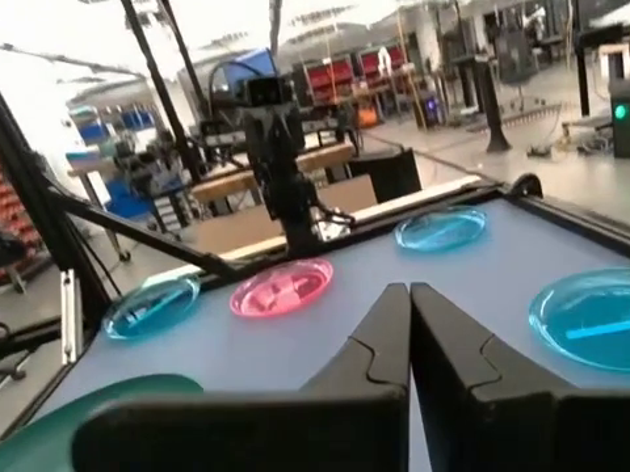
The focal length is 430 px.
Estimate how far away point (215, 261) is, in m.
0.729
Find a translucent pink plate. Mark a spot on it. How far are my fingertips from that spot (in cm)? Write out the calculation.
Where the fingertips would meet: pixel (413, 310), depth ≈ 10.9 cm
Translucent pink plate: pixel (288, 286), depth ≈ 64.3 cm
Forward = object depth - fingertip depth = 64.3 - 10.9 = 53.4 cm
Right of the fingertips ≈ -13.7 cm
Down from the fingertips ≈ 5.5 cm
Total distance = √(forward² + right² + down²) = √(53.4² + (-13.7)² + 5.5²) = 55.4 cm
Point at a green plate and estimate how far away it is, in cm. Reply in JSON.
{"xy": [34, 451], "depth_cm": 40.8}
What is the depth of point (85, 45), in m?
4.060
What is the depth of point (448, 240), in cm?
64.5
